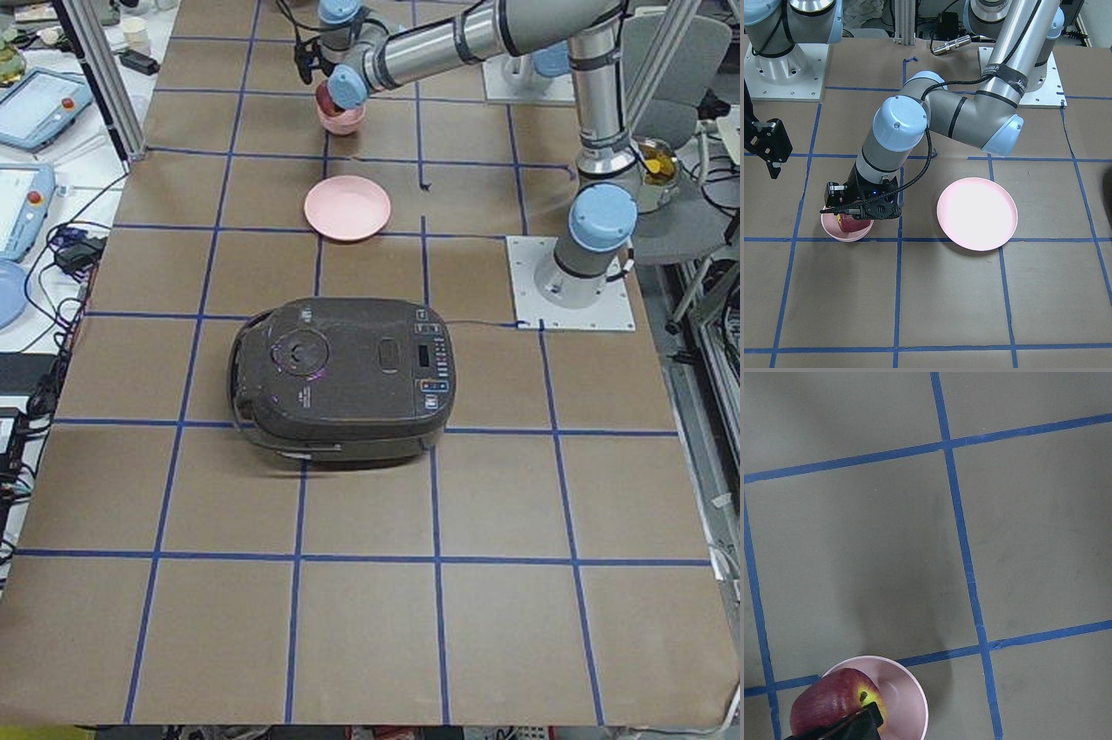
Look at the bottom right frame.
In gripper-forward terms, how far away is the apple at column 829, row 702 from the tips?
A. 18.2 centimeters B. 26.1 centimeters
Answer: A. 18.2 centimeters
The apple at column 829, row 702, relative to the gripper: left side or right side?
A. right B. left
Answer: B. left
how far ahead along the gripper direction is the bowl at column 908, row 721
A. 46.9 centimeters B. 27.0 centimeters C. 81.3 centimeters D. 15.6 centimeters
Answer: B. 27.0 centimeters
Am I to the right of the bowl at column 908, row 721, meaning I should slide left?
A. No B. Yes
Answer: B. Yes
